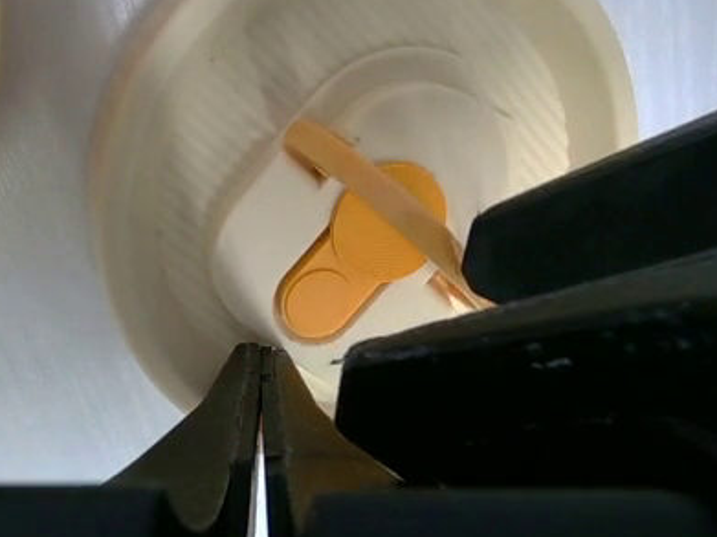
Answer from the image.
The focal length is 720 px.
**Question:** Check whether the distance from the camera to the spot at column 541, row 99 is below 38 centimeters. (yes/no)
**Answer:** yes

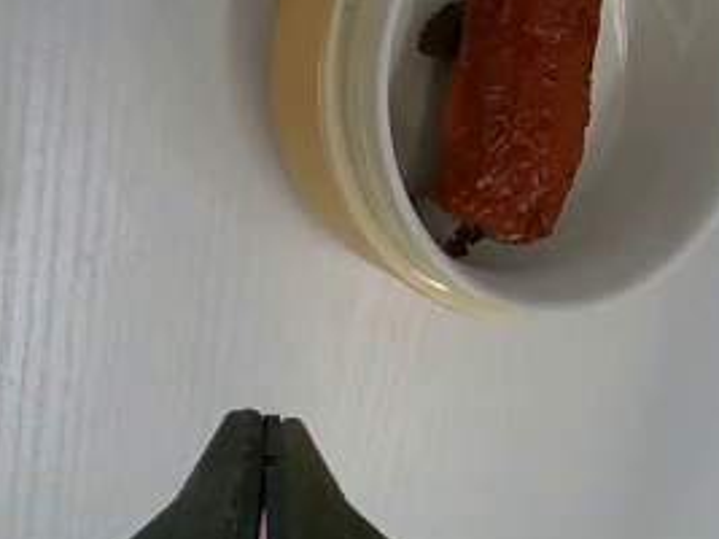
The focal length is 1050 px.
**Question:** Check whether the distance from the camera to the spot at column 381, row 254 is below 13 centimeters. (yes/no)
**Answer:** no

